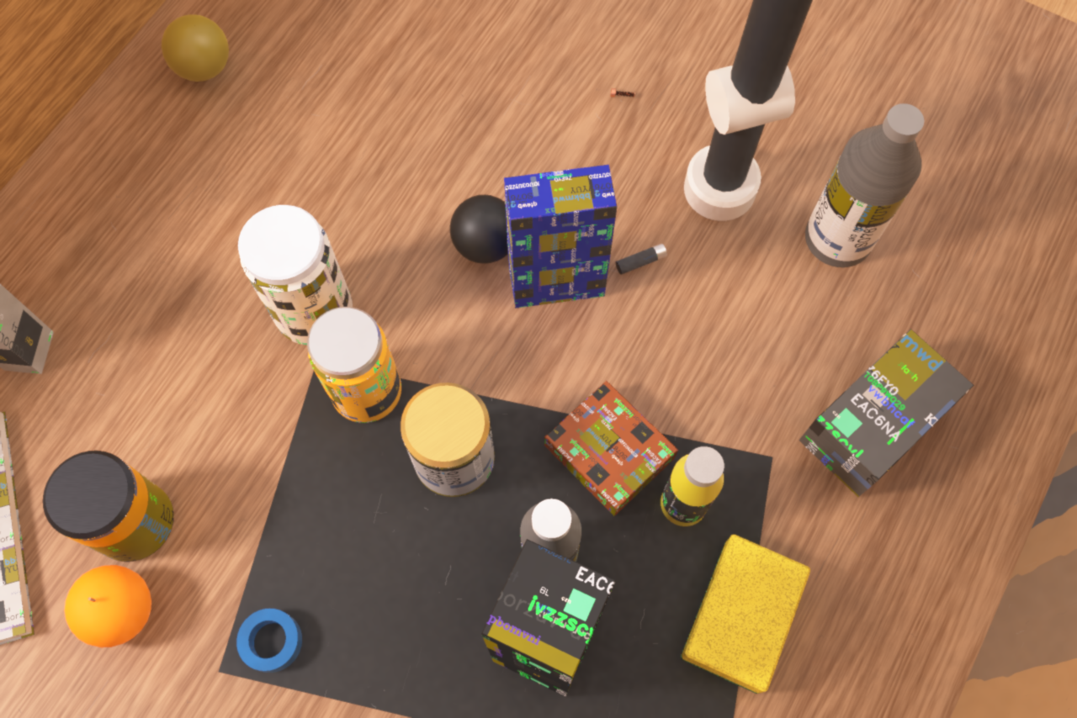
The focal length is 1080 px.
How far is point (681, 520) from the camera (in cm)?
95.5
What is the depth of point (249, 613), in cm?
94.6
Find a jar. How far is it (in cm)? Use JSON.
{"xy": [292, 268], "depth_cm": 90.2}
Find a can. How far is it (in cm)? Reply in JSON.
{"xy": [448, 439], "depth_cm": 88.8}
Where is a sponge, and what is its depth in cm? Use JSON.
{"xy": [745, 615], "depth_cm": 91.2}
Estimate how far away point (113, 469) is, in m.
0.880
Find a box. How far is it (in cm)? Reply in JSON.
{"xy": [610, 447], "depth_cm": 96.8}
